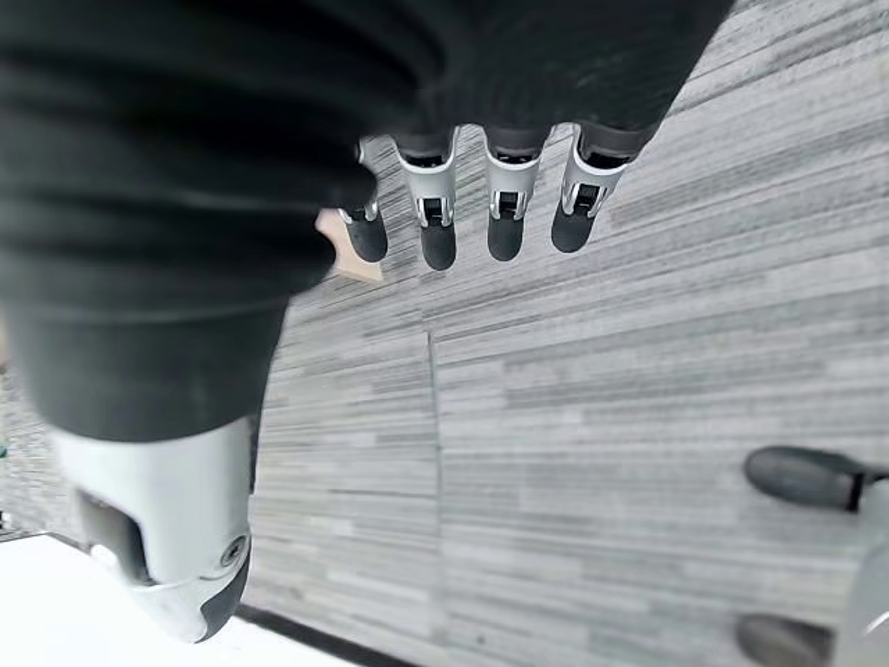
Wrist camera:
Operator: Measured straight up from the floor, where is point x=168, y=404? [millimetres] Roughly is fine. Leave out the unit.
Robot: 637
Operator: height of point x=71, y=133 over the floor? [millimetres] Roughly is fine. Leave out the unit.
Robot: 650
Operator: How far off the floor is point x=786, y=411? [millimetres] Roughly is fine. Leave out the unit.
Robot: 0
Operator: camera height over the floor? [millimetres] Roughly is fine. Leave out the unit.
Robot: 663
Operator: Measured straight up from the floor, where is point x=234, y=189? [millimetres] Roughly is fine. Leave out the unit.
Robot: 636
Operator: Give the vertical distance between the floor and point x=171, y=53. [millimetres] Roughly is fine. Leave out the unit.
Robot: 644
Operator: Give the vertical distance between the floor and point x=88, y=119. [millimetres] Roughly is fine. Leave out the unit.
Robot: 649
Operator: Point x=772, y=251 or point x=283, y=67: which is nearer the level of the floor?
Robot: point x=772, y=251
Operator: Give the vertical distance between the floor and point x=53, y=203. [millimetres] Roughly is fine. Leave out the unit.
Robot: 650
